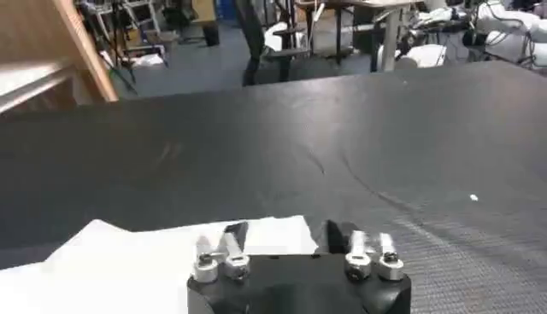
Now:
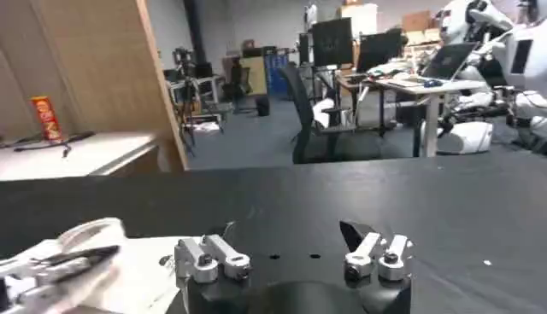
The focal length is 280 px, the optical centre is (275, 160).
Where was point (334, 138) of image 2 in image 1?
[287, 65]
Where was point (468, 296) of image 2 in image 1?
[453, 248]
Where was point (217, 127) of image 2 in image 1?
[161, 60]
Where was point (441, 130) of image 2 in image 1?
[399, 52]
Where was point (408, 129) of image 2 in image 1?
[366, 55]
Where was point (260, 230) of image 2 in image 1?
[172, 176]
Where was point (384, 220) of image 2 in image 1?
[339, 150]
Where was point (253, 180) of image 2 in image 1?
[175, 110]
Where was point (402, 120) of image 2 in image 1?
[359, 47]
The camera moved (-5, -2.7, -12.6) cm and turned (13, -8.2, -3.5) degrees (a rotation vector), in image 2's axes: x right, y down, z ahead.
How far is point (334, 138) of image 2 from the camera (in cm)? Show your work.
Same point in image 1: (287, 65)
Lens distortion: small
Without the rotation = (287, 65) rotated by (-13, 8.2, 3.5) degrees = (330, 133)
Disparity in y = 133 - 138 = -5 px, too small to triangulate
Estimated depth: about 155.7 cm
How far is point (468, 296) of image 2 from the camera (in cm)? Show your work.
Same point in image 1: (453, 248)
Lens distortion: small
Without the rotation = (453, 248) rotated by (-13, 8.2, 3.5) degrees = (533, 357)
Disparity in x = 533 - 468 = 65 px
Pixels from centre = 533 - 275 = 258 px
Depth = (focal length * move right - pixels from centre * move ahead) / disparity = (280 * (-5) - 258 * (-12.6)) / 65 = (-1400 - (-3250.8)) / 65 = 1850.8 / 65 = 28.5 cm
